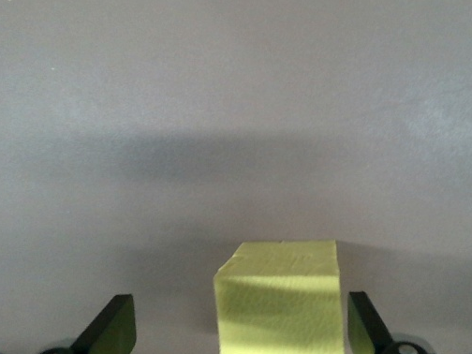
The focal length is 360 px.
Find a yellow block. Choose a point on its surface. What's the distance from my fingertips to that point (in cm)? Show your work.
Where the fingertips would meet: at (242, 296), depth ≈ 16.4 cm
Yellow block: at (277, 291), depth ≈ 16.9 cm
Ahead = object depth - fingertip depth = 16.9 - 16.4 = 0.5 cm
Right of the fingertips ≈ 1.6 cm
Down from the fingertips ≈ 0.0 cm
Straight-line distance = sqrt(ahead^2 + right^2 + down^2) = sqrt(0.5^2 + 1.6^2 + 0.0^2) = 1.7 cm
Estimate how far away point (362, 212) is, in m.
0.222
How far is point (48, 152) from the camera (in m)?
0.256
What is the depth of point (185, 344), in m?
0.247
